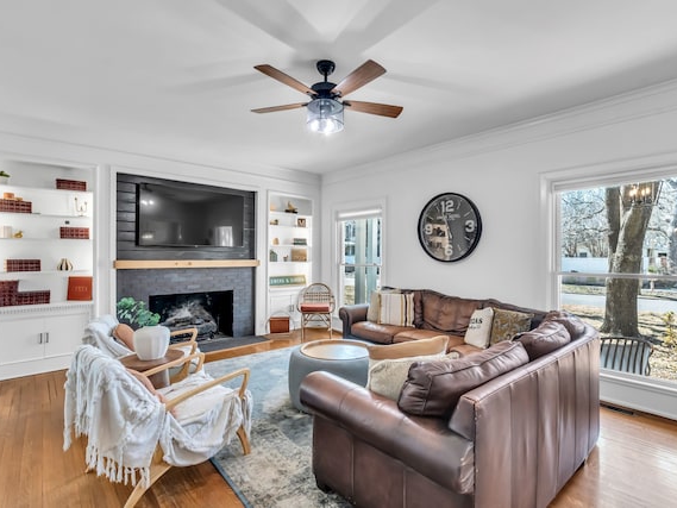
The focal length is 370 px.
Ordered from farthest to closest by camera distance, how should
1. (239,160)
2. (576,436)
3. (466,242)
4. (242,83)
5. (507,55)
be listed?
(239,160)
(466,242)
(242,83)
(507,55)
(576,436)

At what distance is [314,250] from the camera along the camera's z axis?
21.7 feet

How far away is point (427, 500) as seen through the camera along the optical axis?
1.53 m

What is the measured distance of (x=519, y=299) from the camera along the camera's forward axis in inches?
154

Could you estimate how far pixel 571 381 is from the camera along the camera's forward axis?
2.06 m

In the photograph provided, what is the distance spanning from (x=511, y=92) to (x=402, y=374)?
2659 mm

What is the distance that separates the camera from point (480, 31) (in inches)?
89.2

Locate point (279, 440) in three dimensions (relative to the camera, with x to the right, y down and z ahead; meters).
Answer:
(-0.42, 1.34, 2.64)

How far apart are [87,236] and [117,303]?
89 centimetres

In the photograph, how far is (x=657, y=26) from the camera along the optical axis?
2.19 m

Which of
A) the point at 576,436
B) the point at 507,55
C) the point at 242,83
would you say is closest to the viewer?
the point at 576,436

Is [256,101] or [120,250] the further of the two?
[120,250]

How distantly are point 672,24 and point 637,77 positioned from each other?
750mm

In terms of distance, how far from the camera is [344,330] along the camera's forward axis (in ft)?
15.7

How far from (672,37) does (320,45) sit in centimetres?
225

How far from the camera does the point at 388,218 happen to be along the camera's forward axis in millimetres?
5341

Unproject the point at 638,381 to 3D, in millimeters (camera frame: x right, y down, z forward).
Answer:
(2600, 1103, 3138)

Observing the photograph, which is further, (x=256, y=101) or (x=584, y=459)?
(x=256, y=101)

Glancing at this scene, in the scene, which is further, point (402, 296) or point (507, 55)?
point (402, 296)

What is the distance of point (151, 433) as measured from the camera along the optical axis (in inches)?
75.2

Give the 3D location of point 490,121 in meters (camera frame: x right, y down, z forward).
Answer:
(1.60, -1.39, 3.84)

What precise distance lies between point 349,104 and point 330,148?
2104 mm

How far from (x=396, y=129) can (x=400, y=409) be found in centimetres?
323
